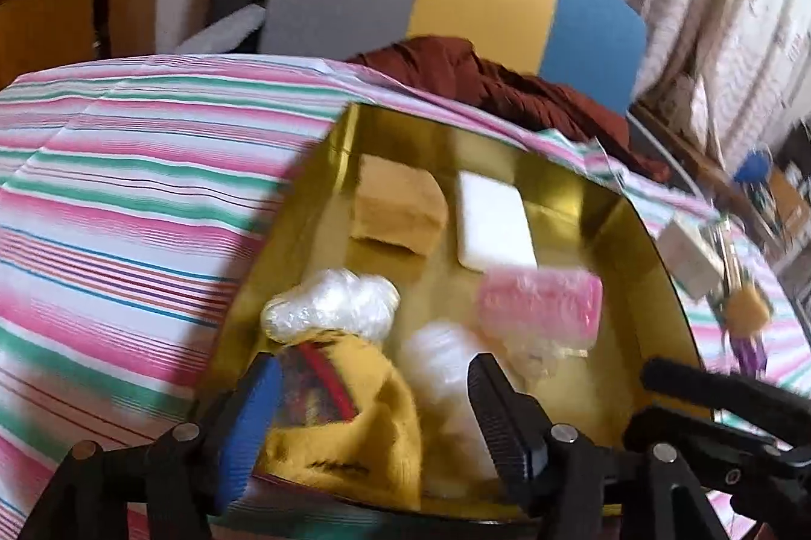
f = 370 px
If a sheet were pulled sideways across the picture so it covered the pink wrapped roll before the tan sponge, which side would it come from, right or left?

Right

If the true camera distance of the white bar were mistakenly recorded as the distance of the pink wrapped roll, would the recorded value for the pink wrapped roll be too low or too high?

Too high

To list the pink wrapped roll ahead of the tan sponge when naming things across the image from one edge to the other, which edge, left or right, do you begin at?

Right

